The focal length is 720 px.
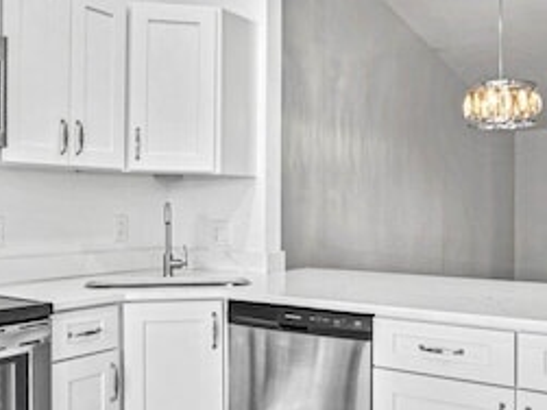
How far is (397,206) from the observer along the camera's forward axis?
5392 mm

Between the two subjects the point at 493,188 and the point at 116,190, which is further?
the point at 493,188

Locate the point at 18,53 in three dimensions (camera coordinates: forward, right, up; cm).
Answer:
(259, -92, 54)

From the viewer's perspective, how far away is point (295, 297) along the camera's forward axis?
2.57 m

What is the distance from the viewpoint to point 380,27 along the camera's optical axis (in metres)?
5.28

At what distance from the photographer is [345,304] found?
8.00 feet

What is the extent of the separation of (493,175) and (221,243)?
4.80 meters

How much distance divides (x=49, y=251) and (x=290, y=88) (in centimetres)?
180

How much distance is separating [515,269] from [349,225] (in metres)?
4.01

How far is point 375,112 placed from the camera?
5.15 m

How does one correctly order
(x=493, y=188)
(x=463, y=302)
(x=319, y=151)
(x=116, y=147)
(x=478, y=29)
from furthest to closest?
(x=493, y=188) > (x=478, y=29) > (x=319, y=151) > (x=116, y=147) > (x=463, y=302)

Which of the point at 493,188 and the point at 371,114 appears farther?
the point at 493,188

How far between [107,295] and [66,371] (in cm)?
31

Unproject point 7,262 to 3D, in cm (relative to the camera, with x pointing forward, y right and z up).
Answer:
(287, -106, -23)

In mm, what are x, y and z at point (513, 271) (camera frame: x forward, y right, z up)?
(7951, 2657, -740)

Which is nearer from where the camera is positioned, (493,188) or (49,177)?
(49,177)

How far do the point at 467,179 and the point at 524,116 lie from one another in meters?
2.53

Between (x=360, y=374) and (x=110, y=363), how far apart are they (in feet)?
2.98

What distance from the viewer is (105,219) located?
3277 millimetres

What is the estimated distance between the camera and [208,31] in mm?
3132

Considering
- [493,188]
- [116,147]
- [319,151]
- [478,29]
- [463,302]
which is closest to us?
[463,302]

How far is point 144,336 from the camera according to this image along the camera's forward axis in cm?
267

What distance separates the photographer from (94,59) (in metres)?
2.88
